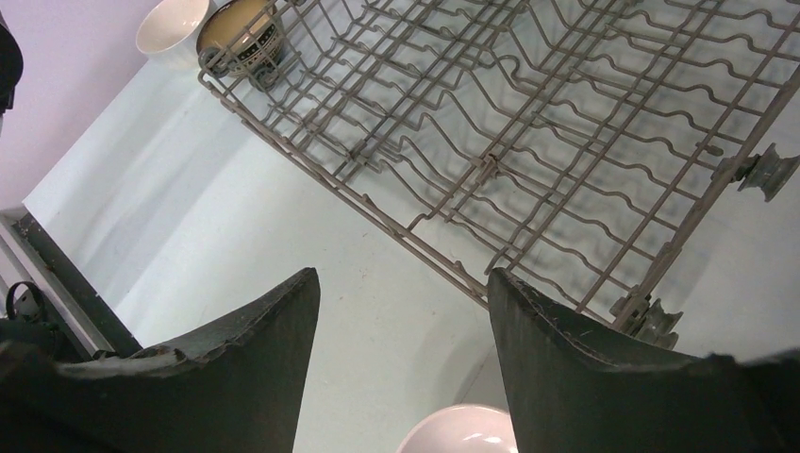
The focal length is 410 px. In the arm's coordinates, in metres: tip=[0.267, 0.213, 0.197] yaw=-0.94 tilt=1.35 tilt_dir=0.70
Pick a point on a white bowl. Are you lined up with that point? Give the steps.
White bowl: at (471, 428)
Where the gripper would land if lowered vertically: (483, 353)
Error right in the image ≈ -0.008 m
Error up in the image ≈ -0.052 m
Image right, in the arm's axes = (cos(yaw), sin(yaw)) = (cos(-0.94), sin(-0.94)) = (0.590, -0.808)
Image up, in the arm's axes = (-sin(yaw), cos(yaw)) = (0.808, 0.590)
Move = error right × image right + error up × image up = -0.008 × (0.590, -0.808) + (-0.052) × (0.808, 0.590) = (-0.047, -0.024) m
Goal = tip + move = (0.267, 0.213) + (-0.047, -0.024) = (0.220, 0.189) m
Length of the move = √((-0.047)² + (-0.024)²) = 0.053 m
Lined up (within 0.02 m)? 0.053 ≥ 0.02, so no
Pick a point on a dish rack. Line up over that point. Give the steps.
Dish rack: at (534, 131)
Where the gripper would land if lowered vertically: (483, 353)
Error right in the image ≈ 0.064 m
Error up in the image ≈ 0.190 m
Image right, in the arm's axes = (cos(yaw), sin(yaw)) = (cos(-0.94), sin(-0.94)) = (0.590, -0.808)
Image up, in the arm's axes = (-sin(yaw), cos(yaw)) = (0.808, 0.590)
Move = error right × image right + error up × image up = 0.064 × (0.590, -0.808) + 0.190 × (0.808, 0.590) = (0.191, 0.060) m
Goal = tip + move = (0.267, 0.213) + (0.191, 0.060) = (0.458, 0.273) m
Length of the move = √(0.191² + 0.060²) = 0.200 m
Already lined up (within 0.02 m)? 0.200 ≥ 0.02, so no
